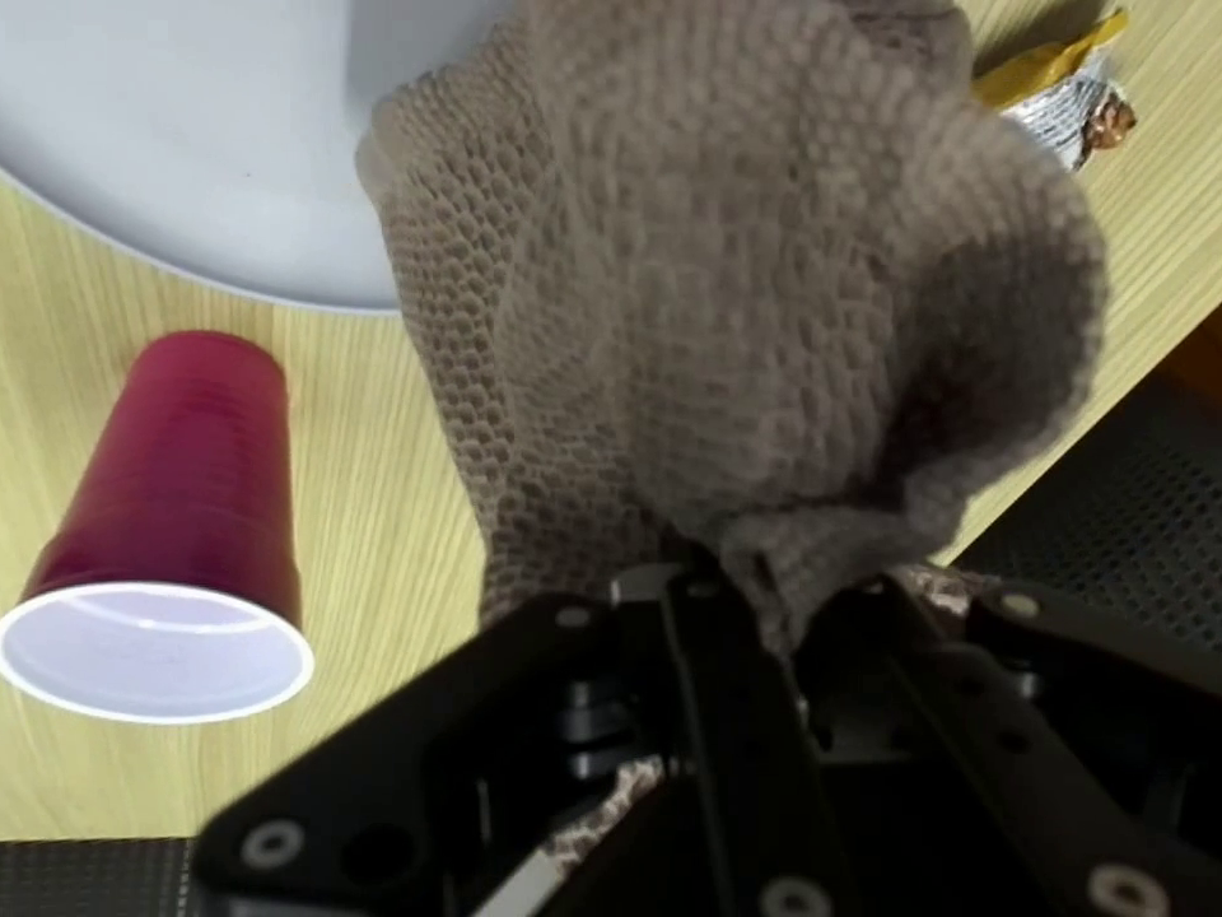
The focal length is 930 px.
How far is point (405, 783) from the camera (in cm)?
9.1
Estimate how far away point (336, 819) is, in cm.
8.6
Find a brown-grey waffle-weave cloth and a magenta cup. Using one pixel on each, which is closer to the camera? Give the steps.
Brown-grey waffle-weave cloth: at (709, 280), depth ≈ 13.1 cm
Magenta cup: at (185, 496), depth ≈ 28.7 cm
Comparison: 13.1 < 28.7
Closer to the camera: brown-grey waffle-weave cloth
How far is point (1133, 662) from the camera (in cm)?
10.6
